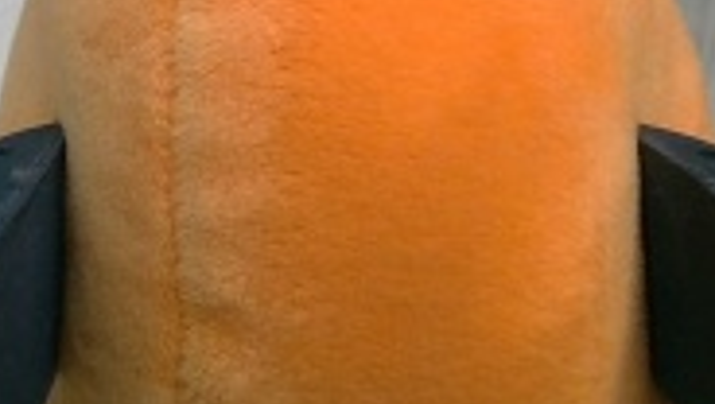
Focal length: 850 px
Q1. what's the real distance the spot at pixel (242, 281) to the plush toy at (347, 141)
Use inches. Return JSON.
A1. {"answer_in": 0.6}

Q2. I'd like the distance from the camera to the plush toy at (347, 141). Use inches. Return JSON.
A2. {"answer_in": 2.9}

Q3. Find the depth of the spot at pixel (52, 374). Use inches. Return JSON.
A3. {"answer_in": 3.3}

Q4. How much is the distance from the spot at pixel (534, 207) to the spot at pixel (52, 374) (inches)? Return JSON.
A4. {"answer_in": 1.9}

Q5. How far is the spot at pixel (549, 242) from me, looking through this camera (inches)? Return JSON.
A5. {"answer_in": 3.2}

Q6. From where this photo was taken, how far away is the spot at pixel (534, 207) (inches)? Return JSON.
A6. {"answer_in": 3.1}

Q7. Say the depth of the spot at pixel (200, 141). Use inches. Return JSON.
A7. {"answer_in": 2.9}

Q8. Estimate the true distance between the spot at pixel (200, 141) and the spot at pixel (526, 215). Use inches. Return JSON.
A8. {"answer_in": 1.2}

